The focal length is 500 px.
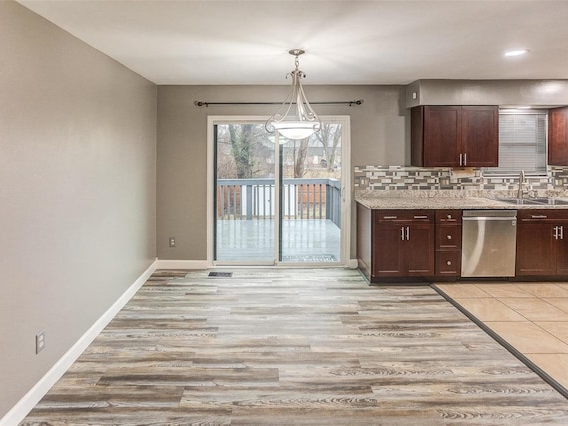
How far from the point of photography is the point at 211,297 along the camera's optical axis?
17.1 feet

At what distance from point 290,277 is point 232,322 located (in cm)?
177

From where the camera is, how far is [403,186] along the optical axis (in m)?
6.41

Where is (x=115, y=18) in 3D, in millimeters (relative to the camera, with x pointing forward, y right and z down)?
(3294, -1092, -1261)

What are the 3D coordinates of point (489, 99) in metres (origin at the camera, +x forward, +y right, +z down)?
(5.89, 2.42, -1.34)

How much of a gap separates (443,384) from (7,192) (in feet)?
9.07

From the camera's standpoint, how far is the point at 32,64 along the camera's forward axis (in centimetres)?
297

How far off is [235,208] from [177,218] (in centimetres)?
75

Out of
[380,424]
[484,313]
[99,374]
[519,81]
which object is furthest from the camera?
[519,81]

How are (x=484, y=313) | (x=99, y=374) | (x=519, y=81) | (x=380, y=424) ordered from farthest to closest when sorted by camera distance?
(x=519, y=81), (x=484, y=313), (x=99, y=374), (x=380, y=424)

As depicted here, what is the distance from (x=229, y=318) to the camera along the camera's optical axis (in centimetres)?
452

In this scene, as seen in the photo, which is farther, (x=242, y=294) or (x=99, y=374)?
(x=242, y=294)

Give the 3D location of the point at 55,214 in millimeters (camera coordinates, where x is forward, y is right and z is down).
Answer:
(3283, -1472, 10)

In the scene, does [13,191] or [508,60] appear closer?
[13,191]

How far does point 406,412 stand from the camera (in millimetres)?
2806

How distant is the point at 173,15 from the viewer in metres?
3.24

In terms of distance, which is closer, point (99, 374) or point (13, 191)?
point (13, 191)

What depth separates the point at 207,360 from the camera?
3567 millimetres

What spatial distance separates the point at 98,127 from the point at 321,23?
2.00m

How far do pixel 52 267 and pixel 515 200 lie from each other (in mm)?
5273

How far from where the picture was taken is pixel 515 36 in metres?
3.77

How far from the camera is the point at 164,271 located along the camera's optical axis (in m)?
6.41

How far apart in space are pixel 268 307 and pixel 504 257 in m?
2.82
